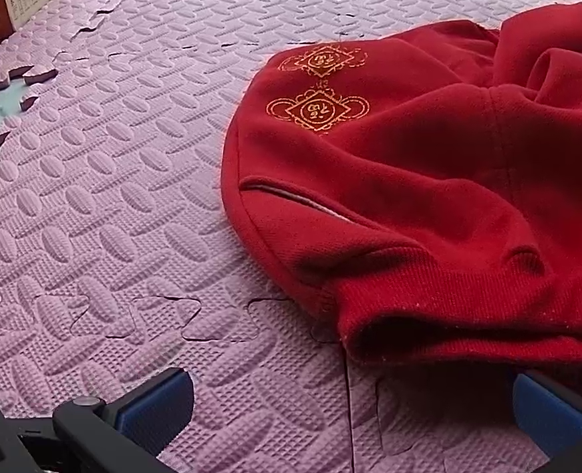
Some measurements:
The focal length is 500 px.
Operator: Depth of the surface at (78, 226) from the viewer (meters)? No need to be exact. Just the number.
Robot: 0.26
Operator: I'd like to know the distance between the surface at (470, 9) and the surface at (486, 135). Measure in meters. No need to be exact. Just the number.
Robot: 0.35
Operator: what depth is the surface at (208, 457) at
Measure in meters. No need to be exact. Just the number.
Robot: 0.17
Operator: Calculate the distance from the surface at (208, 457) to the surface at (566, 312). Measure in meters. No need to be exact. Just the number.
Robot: 0.15
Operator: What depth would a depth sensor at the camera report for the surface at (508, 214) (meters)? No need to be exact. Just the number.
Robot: 0.21
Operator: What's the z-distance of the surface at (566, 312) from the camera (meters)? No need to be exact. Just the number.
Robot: 0.17
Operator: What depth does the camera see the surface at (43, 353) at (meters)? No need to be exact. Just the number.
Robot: 0.20
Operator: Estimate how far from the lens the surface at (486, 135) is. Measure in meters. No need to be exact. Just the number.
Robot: 0.24
